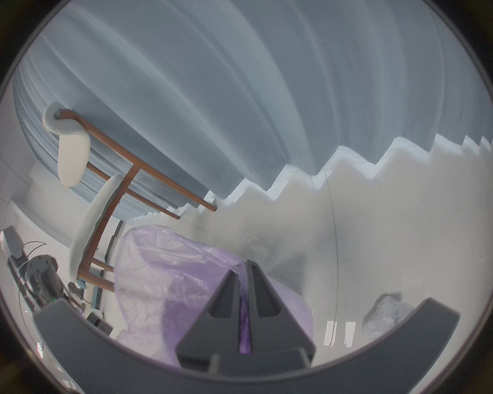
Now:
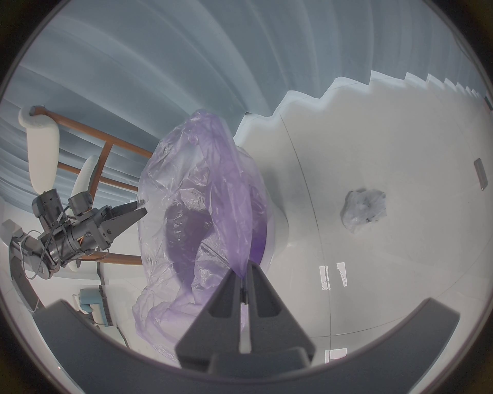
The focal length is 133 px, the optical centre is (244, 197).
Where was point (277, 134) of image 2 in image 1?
[319, 199]
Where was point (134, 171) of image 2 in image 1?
[160, 192]
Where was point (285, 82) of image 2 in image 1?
[338, 136]
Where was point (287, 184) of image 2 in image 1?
[316, 266]
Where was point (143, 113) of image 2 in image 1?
[175, 144]
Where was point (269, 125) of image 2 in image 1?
[311, 185]
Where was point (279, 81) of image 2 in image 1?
[332, 136]
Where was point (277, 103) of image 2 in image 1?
[324, 161]
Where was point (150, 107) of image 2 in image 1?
[183, 139]
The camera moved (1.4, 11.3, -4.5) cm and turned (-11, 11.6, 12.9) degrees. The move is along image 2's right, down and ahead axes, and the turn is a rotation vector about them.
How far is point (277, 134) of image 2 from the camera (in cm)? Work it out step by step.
Match in image 1: (319, 199)
Lens distortion: too large to triangulate
Depth ≈ 42.4 cm
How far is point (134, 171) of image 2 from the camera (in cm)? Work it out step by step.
Match in image 1: (160, 192)
Lens distortion: too large to triangulate
Depth ≈ 60.4 cm
